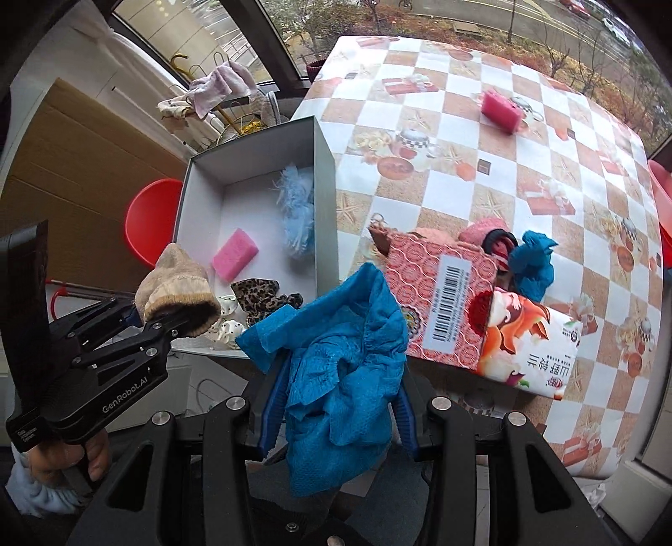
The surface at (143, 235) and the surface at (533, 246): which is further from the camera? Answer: The surface at (143, 235)
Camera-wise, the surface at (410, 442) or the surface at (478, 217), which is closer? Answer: The surface at (410, 442)
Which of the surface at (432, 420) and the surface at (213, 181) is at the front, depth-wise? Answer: The surface at (432, 420)
